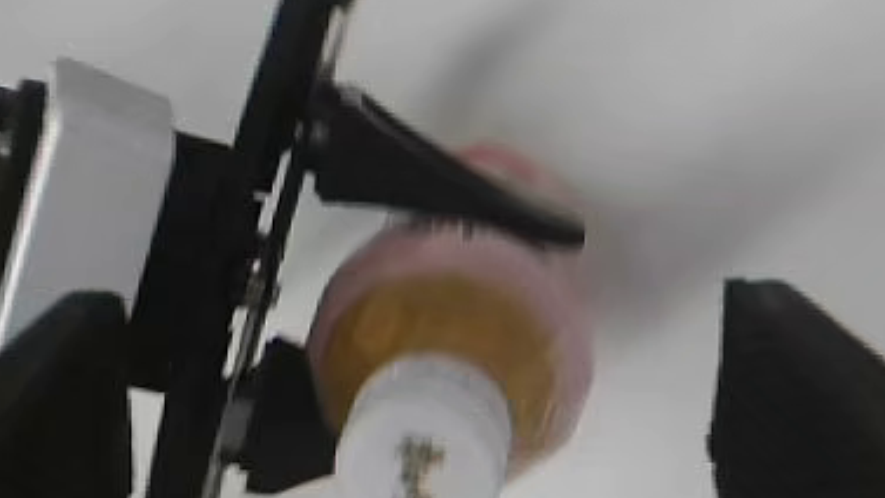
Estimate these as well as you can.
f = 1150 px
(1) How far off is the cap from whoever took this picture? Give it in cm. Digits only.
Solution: 21.4
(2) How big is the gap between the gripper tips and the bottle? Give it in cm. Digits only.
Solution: 14.0
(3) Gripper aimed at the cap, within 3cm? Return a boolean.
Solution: False
